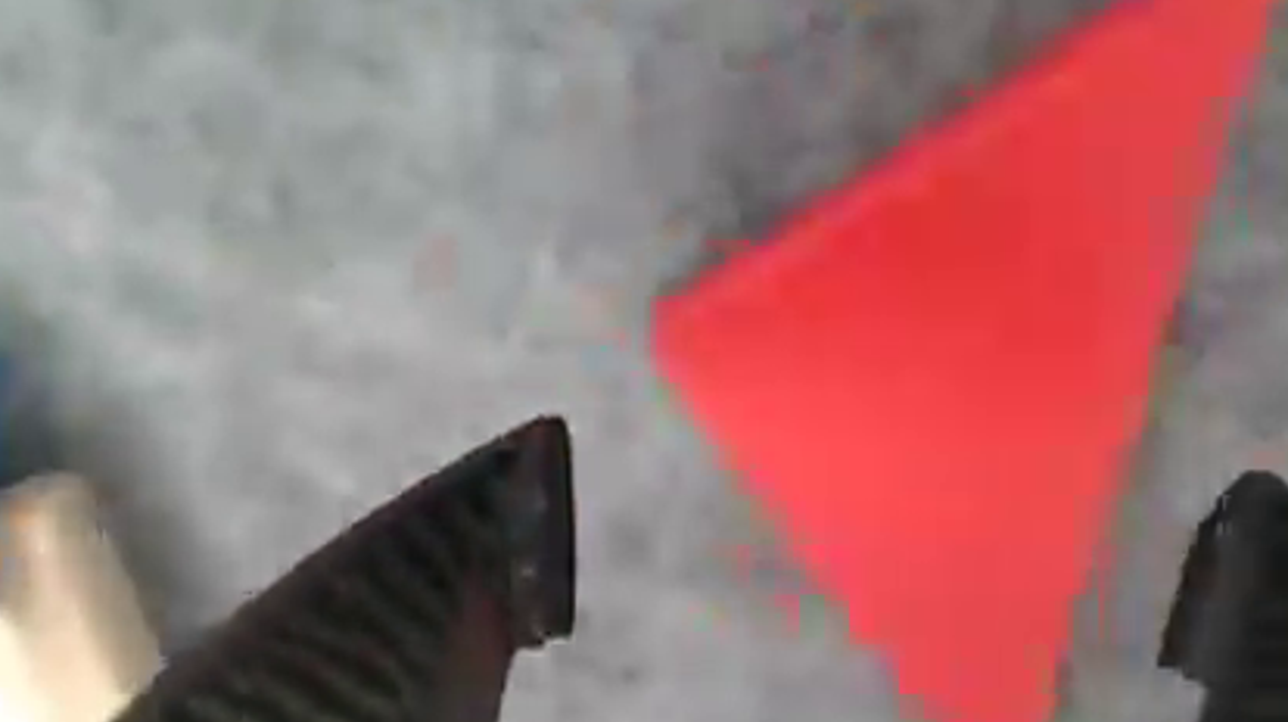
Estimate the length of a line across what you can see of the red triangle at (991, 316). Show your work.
Real size ≈ 3.9 cm
Opposite edges: (760, 243), (1151, 367)
Apparent size = √((1151 - 760)² + (367 - 243)²) = 410 px
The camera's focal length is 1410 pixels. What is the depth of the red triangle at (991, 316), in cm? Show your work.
Depth = focal length × real size / apparent size = 1410 × 3.9 / 410 = 13.4 cm
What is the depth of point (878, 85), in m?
0.135
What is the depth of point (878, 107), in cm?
13.6
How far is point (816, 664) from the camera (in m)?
0.158
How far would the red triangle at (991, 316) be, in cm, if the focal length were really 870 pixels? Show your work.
Depth = focal length × real size / apparent size = 870 × 3.9 / 410 = 8.3 cm
